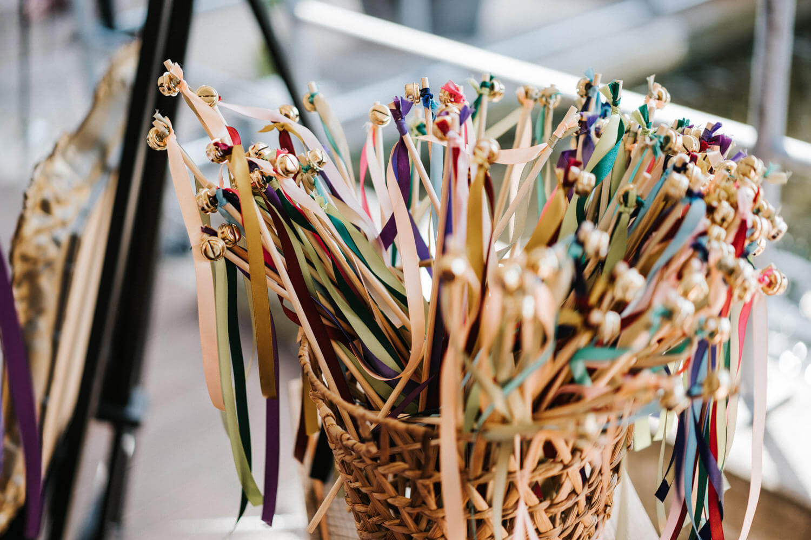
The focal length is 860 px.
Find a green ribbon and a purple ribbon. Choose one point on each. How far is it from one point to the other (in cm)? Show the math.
Green ribbon: pixel (228, 387), depth: about 51.6 cm
Purple ribbon: pixel (272, 444), depth: about 52.1 cm
Offset in the image plane: about 4.3 cm
Depth offset = 52.1 - 51.6 = 0.5 cm
Distance = sqrt(offset in the image plane^2 + depth offset^2) = sqrt(4.3^2 + 0.5^2) = 4.3 cm
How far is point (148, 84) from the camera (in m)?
0.661
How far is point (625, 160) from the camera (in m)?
0.502
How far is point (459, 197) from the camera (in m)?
0.431
